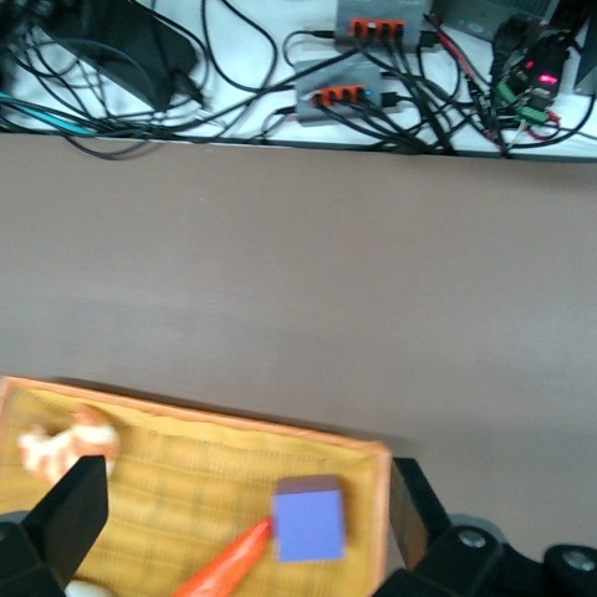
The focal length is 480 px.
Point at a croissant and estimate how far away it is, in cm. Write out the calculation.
Pixel: (49, 457)
Endpoints: (20, 452), (118, 437)
Apparent size = sqrt((118 - 20)^2 + (452 - 437)^2) = 99 px
Physical size ≈ 10.4 cm
Depth = focal length * physical size / apparent size = 480 * 10.4 / 99 = 50.4 cm
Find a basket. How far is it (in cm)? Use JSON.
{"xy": [195, 473], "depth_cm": 51.8}
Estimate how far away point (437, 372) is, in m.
0.51
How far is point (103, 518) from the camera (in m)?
0.15
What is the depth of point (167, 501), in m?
0.52
